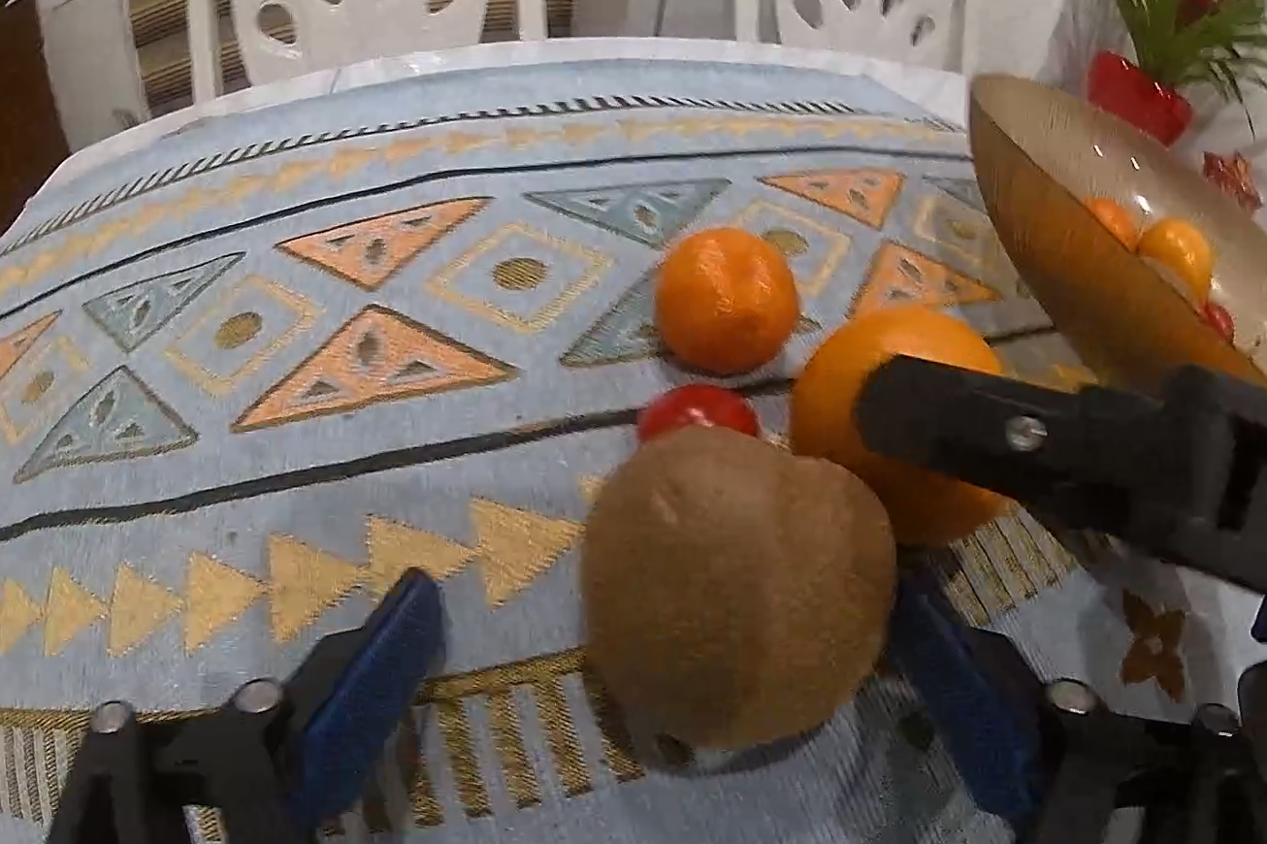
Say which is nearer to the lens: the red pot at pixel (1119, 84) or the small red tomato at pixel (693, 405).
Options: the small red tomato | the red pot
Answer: the small red tomato
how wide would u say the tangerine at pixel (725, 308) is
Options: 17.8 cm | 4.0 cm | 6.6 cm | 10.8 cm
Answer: 4.0 cm
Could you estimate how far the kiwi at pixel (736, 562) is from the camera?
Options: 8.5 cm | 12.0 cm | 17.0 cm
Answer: 8.5 cm
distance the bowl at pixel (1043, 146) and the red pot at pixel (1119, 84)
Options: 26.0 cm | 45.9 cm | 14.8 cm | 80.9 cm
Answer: 45.9 cm
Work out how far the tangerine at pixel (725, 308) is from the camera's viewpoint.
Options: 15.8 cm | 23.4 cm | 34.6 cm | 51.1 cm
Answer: 15.8 cm
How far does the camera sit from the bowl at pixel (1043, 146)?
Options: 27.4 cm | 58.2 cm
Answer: 27.4 cm
